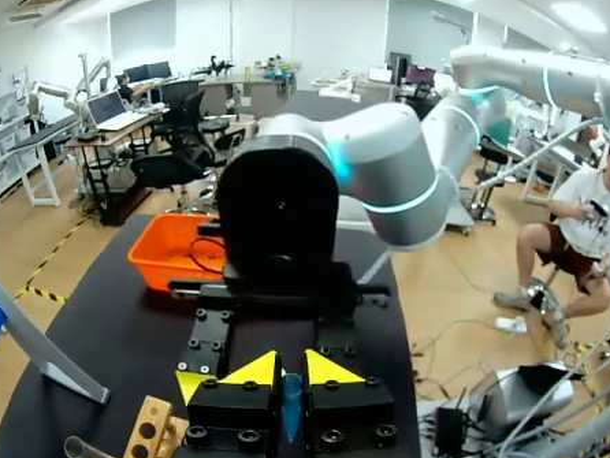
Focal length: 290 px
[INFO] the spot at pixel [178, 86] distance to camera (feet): 10
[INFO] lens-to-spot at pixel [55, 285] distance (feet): 5
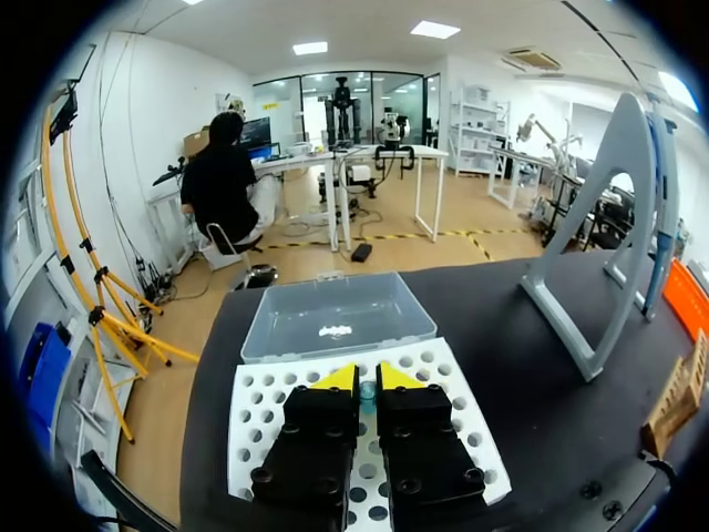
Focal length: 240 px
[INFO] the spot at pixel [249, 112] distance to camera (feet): 12
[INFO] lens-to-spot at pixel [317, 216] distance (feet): 7
